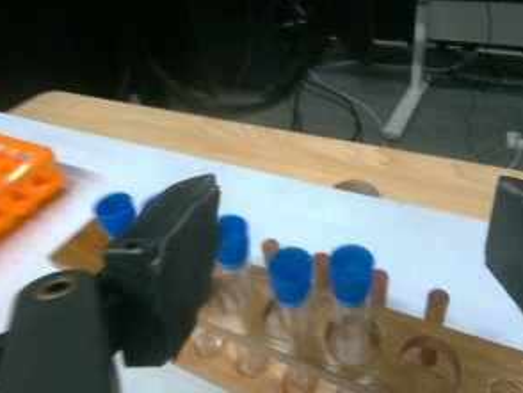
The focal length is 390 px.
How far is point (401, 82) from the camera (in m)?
1.816
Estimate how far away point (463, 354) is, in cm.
14.7
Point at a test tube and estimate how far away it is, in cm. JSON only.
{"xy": [353, 262], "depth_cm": 13.8}
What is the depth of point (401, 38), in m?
2.092
